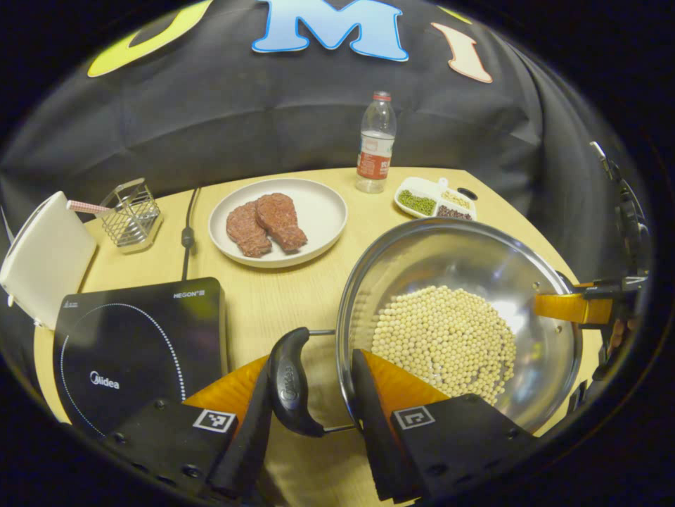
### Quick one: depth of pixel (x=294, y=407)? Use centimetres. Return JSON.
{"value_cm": 9.0}

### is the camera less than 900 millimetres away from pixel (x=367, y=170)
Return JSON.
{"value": true}

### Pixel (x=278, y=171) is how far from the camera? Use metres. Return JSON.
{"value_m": 0.487}

